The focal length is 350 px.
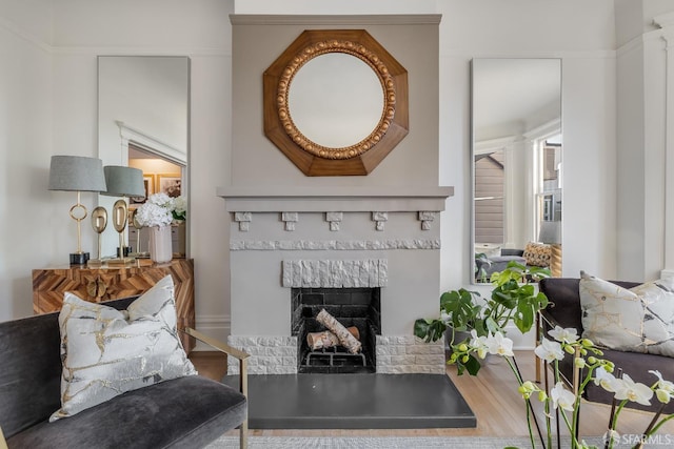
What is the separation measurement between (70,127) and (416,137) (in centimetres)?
290

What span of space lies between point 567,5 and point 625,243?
207 centimetres

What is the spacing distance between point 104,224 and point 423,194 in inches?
98.0

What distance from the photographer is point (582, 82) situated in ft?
9.81

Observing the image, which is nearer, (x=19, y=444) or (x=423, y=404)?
(x=19, y=444)

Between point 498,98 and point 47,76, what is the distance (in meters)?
3.81

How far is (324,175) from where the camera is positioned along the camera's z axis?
254 centimetres

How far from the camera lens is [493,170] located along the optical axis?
2986 millimetres

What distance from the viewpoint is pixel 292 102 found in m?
2.55

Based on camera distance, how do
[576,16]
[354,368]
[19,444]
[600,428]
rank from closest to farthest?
[19,444], [600,428], [354,368], [576,16]

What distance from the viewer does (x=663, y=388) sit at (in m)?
0.74

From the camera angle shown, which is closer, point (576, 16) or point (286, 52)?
point (286, 52)

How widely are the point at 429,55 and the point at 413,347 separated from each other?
2.12 m

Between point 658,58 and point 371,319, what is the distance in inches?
117

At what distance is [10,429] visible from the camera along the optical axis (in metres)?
1.30

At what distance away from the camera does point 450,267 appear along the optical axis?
303 centimetres

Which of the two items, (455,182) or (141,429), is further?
(455,182)

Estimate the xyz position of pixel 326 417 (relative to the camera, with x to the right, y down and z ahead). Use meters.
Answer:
(-0.06, 1.09, 1.95)

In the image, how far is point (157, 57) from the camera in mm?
2943

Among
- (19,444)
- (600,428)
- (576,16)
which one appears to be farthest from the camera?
(576,16)

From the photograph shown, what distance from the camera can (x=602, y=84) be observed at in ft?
9.80

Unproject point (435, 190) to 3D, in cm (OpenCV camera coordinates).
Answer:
(68, -23, 241)

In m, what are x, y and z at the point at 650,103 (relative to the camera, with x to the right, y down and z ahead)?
(2.41, -0.93, 2.68)
